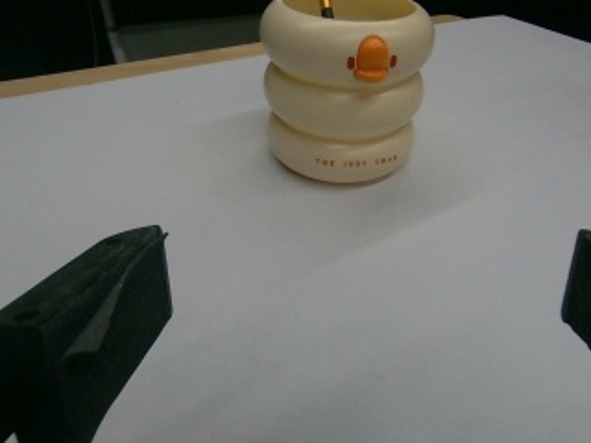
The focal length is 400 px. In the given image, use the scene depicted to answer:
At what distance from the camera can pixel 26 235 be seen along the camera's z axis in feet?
0.736

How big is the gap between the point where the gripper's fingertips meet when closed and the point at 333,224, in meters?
0.121

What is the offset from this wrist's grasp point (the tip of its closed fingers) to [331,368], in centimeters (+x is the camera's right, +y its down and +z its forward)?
(-0.3, 5.5, 5.6)

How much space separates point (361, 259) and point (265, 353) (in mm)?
72

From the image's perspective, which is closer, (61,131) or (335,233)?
(335,233)

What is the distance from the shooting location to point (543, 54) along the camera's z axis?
472mm

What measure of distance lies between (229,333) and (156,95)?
0.855 ft

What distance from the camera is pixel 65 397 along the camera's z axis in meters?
0.059

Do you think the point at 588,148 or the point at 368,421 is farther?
the point at 588,148

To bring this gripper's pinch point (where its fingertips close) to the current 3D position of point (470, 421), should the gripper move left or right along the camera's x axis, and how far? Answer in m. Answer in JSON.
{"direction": "right", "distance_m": 0.049}

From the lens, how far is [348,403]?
156mm

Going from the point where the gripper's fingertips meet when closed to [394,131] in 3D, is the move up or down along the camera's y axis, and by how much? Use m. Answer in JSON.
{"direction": "up", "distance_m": 0.062}

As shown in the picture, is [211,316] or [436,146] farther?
[436,146]

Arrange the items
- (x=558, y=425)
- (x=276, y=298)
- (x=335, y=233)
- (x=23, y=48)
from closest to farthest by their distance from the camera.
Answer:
(x=558, y=425)
(x=276, y=298)
(x=335, y=233)
(x=23, y=48)

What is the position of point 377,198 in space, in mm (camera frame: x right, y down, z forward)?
(52, -15, 251)

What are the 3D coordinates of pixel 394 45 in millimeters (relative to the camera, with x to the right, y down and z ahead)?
(51, -90, 201)

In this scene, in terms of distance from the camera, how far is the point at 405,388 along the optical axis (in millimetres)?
160

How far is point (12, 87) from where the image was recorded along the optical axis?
412mm

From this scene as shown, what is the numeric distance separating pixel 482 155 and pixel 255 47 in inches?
13.53

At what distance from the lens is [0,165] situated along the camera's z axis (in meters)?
0.275

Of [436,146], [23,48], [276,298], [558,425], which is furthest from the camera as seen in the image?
[23,48]

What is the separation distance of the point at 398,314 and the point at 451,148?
167 millimetres

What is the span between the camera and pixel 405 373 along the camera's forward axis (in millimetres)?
165

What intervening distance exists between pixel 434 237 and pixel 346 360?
0.095 metres

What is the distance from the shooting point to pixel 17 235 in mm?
224

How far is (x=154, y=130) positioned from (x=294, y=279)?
18.5cm

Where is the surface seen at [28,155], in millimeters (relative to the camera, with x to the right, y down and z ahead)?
(-182, -45, 285)
